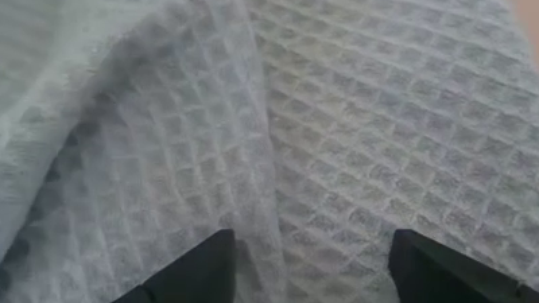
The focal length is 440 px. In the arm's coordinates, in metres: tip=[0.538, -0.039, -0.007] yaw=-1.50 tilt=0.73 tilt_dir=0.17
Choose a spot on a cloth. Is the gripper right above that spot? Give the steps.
Cloth: pixel (130, 88)
Going straight down, the gripper lands at: (315, 245)
Error right in the picture ~ -0.052 m
Error up in the picture ~ 0.046 m
Picture right, in the arm's axes = (cos(yaw), sin(yaw)) = (cos(-1.50), sin(-1.50)) = (0.071, -0.997)
Picture up, in the arm's axes = (-sin(yaw), cos(yaw)) = (0.997, 0.071)
Move = error right * picture right + error up * picture up = -0.052 * (0.071, -0.997) + 0.046 * (0.997, 0.071) = (0.042, 0.055) m
New position = tip + move = (0.538, -0.039) + (0.042, 0.055) = (0.580, 0.016) m
Length of the move = sqrt(0.042**2 + 0.055**2) = 0.069 m
Lined up (within 0.02 m)? 0.069 >= 0.02, so no
